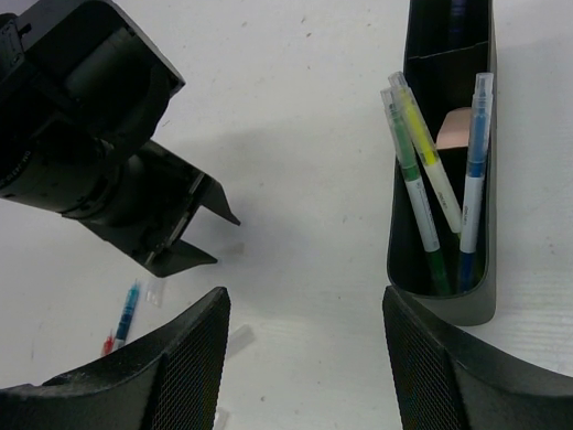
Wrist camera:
- I'm trying to figure out if the surface at [263, 46] or the surface at [136, 336] is closer to the camera. Which?
- The surface at [136, 336].
- I'm trying to figure out if the surface at [390, 337] or the surface at [144, 54] is closer to the camera. Which?
- The surface at [390, 337].
- I'm trying to figure out if the surface at [262, 368] or the surface at [206, 391] is closer to the camera. Which?
- The surface at [206, 391].
- Need depth of the surface at [85, 321] from the camera. A rough figure will do.
- 48 centimeters.
